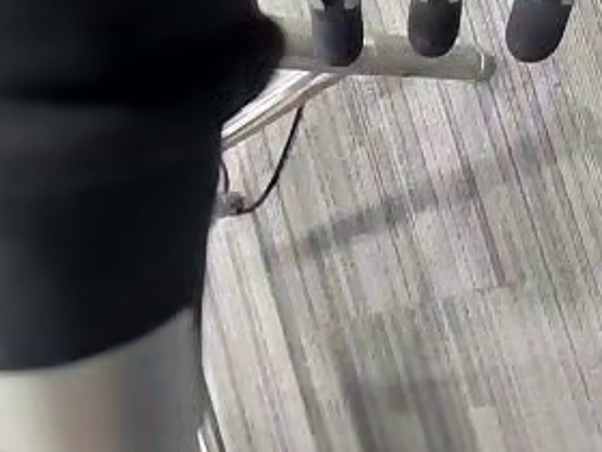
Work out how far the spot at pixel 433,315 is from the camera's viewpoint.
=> 726mm
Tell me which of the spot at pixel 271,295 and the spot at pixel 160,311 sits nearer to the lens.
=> The spot at pixel 160,311
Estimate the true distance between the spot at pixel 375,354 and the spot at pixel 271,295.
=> 168mm
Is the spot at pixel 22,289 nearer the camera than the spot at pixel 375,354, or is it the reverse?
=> The spot at pixel 22,289
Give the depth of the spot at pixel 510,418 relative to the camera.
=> 685mm
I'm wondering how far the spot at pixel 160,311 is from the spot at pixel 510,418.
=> 686mm
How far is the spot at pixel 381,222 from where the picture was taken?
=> 752mm
